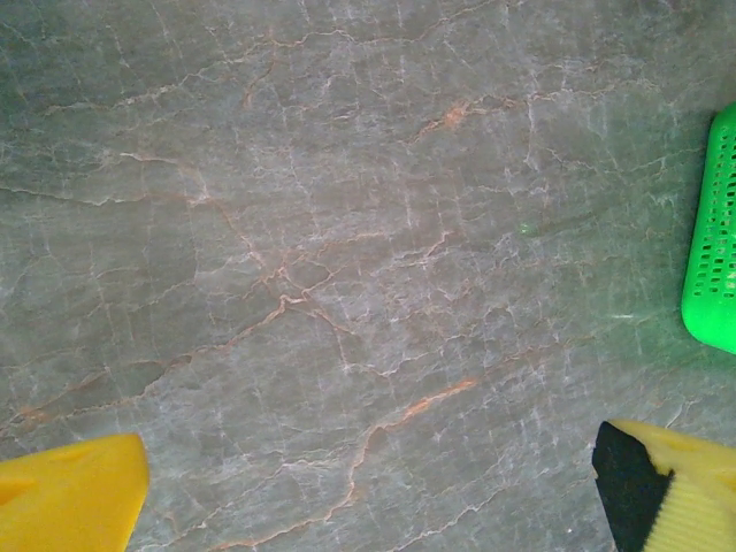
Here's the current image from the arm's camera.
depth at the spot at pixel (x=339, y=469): 10.2 inches
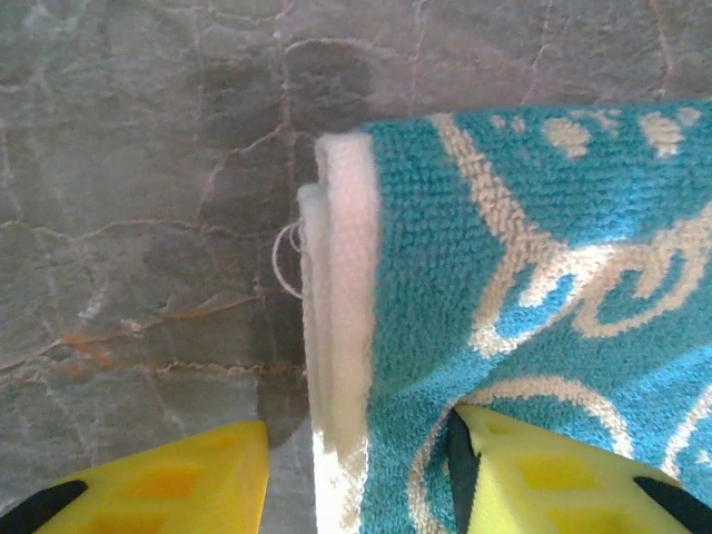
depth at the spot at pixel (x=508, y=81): 3.1 inches
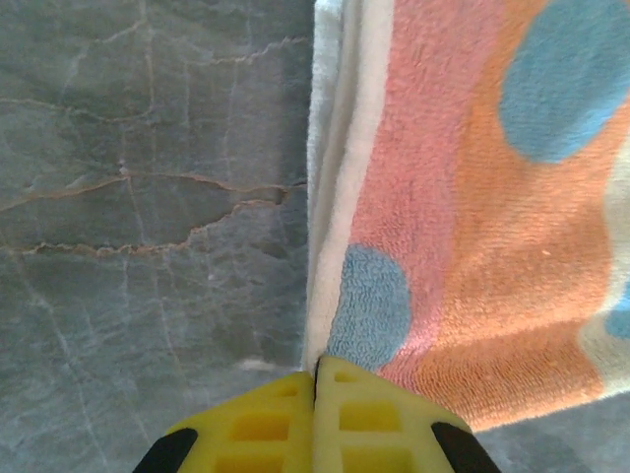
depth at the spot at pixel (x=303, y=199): 4.0 inches
